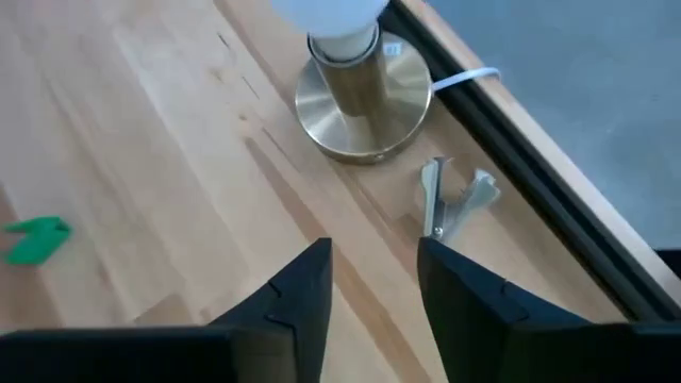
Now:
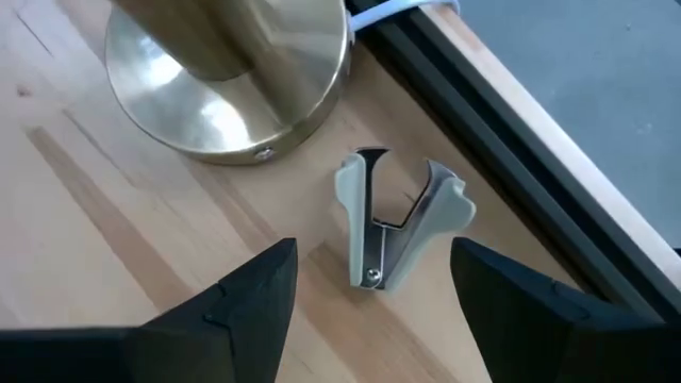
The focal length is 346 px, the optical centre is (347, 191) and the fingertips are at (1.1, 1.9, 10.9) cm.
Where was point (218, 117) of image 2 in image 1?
[352, 135]
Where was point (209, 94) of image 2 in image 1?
[349, 123]
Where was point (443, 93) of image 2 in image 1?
[485, 128]
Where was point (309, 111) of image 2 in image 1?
[406, 136]
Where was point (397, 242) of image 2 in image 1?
[453, 212]
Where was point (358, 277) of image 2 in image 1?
[428, 231]
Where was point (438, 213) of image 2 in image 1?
[477, 195]
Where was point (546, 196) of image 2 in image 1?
[549, 194]
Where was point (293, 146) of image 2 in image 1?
[393, 155]
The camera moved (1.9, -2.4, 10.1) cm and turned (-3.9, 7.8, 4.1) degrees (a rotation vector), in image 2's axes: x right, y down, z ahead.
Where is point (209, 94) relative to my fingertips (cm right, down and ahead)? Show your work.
In image 1: (349, 123)
Lens distortion: small
Without the rotation = (349, 123) rotated by (3.9, -7.8, -4.1) degrees = (295, 99)
Shift in x = 295 - 209 = 86 px
Pixels from centre = 295 - 347 = -52 px
Depth = (focal length · move right - pixels from centre · move ahead) / shift = (346 · 1.9 - (-52) · 10.1) / 86 = (657.4 - (-525.2)) / 86 = 1182.6 / 86 = 13.8 cm
Right of the camera = (x - centre x) · depth / focal length = (209 - 347) · 13.8 / 346 = -5.5 cm
Down from the camera = (y - centre y) · depth / focal length = (94 - 191) · 13.8 / 346 = -3.9 cm
Offset = (right, down, depth) - fingertips = (-5.5, -3.9, 13.8) - (1.1, 1.9, 10.9) = (-6.6, -5.8, 2.9) cm
Between the fingers? no
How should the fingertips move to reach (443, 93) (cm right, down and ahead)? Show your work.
In image 1: (485, 128)
Lens distortion: small, but the point shifts too little to triangulate reliably
Depth ≈ 13.5 cm
Right of the camera = (x - centre x) · depth / focal length = (443 - 347) · 13.5 / 346 = 3.7 cm
Down from the camera = (y - centre y) · depth / focal length = (93 - 191) · 13.5 / 346 = -3.8 cm
Offset = (right, down, depth) - fingertips = (3.7, -3.8, 13.5) - (1.1, 1.9, 10.9) = (2.6, -5.7, 2.6) cm
Between the fingers? no
